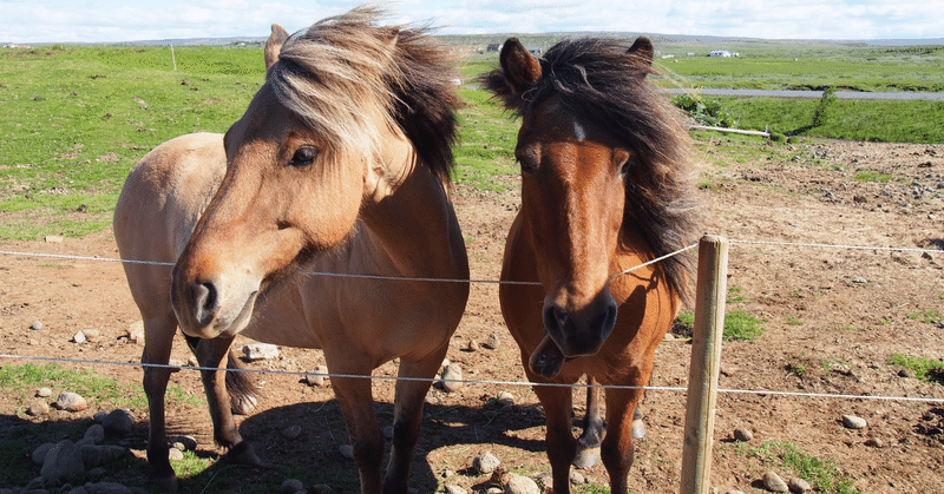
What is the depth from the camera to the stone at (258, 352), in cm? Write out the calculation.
Opposite edges: (243, 353), (278, 349)
Actual size parallel to the image plane: about 30.2 cm
Size in pixels = sqrt((278 - 243)^2 + (353 - 349)^2) = 35 px
Focal length: about 570 px
Depth = focal length * actual size / size in pixels = 570 * 30.2 / 35 = 491.8 cm
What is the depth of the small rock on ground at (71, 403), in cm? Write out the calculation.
Opposite edges: (56, 399), (87, 405)
Actual size parallel to the image plane: about 22.8 cm
Size in pixels = sqrt((87 - 56)^2 + (405 - 399)^2) = 32 px
Depth = focal length * actual size / size in pixels = 570 * 22.8 / 32 = 406.1 cm
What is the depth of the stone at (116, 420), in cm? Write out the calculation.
Opposite edges: (98, 419), (135, 419)
Actual size parallel to the image plane: about 25.3 cm
Size in pixels = 135 - 98 = 37 px
Depth = focal length * actual size / size in pixels = 570 * 25.3 / 37 = 389.8 cm
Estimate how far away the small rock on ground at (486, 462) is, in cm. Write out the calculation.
Opposite edges: (472, 463), (500, 463)
Actual size parallel to the image plane: about 17.0 cm
Size in pixels = 500 - 472 = 28 px
Depth = focal length * actual size / size in pixels = 570 * 17.0 / 28 = 346.1 cm
